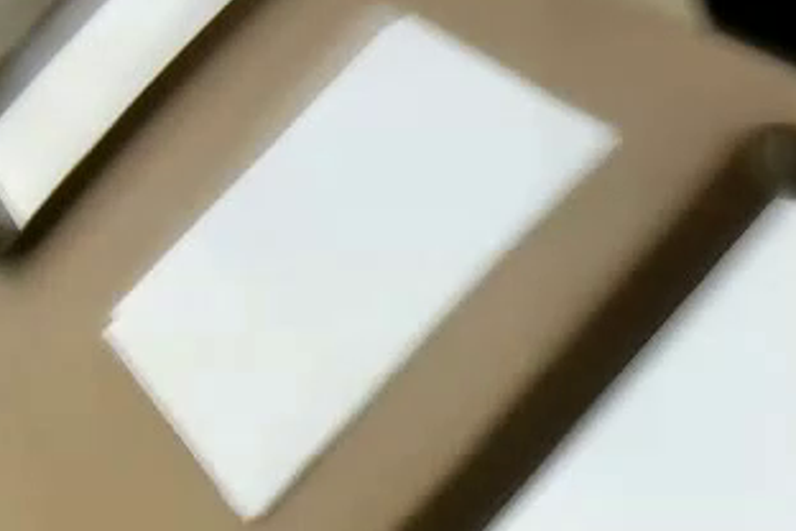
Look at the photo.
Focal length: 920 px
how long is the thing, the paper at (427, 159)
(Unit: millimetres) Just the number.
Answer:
299
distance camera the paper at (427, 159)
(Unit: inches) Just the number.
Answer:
21.6
